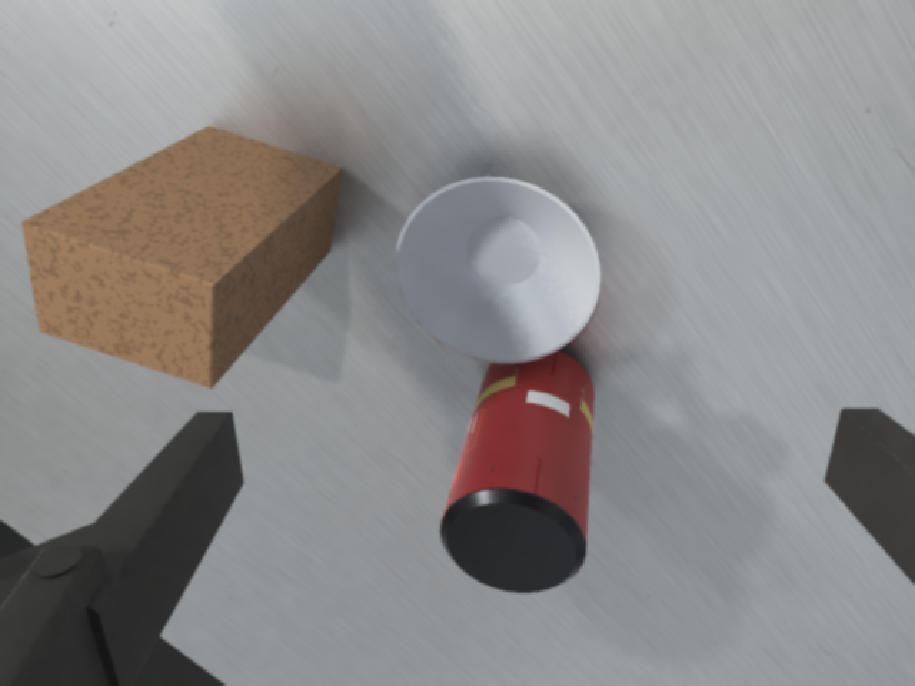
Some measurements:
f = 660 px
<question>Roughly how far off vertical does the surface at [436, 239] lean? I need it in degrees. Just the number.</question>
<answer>44</answer>
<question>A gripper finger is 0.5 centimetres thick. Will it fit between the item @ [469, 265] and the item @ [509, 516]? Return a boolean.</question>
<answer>True</answer>
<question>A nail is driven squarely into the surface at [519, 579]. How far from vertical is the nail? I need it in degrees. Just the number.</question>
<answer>0</answer>
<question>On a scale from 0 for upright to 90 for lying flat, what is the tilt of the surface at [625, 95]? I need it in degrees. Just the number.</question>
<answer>90</answer>
